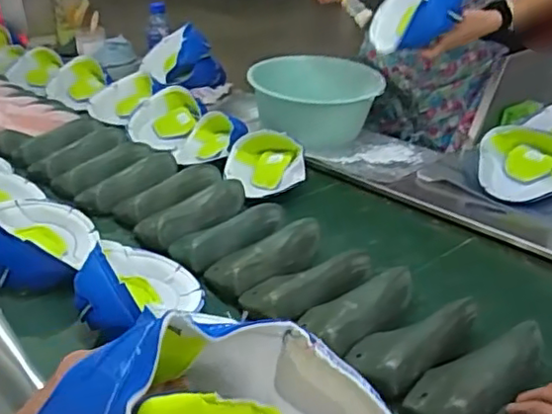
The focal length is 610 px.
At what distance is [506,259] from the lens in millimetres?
1098

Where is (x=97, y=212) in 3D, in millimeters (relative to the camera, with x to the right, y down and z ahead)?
(-344, 13, 1150)

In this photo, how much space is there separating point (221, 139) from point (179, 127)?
0.563 feet

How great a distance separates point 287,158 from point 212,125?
0.263 meters

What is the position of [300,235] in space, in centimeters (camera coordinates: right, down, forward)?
(3.7, 5.1, 101.2)

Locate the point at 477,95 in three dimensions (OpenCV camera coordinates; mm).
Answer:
(458, -247, 1522)

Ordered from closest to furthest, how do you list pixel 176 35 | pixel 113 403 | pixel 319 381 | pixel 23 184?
1. pixel 113 403
2. pixel 319 381
3. pixel 23 184
4. pixel 176 35

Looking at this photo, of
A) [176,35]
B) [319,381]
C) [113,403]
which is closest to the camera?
[113,403]

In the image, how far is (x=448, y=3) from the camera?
128.9 cm

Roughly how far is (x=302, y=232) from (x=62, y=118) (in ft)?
2.471

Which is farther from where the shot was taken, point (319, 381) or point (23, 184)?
point (23, 184)

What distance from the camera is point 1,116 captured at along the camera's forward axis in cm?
142.0

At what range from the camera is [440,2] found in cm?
127.7

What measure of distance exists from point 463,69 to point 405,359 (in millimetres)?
957

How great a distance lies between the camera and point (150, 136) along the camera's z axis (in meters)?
1.535

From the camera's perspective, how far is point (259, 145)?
135.2cm

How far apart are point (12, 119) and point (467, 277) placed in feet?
3.460

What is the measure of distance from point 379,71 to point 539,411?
109.8cm

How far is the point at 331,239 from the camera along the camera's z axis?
112.6 centimetres

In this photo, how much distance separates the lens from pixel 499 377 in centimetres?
73.5

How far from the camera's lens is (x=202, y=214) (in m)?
1.090

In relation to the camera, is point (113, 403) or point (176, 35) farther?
point (176, 35)

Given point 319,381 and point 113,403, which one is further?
point 319,381
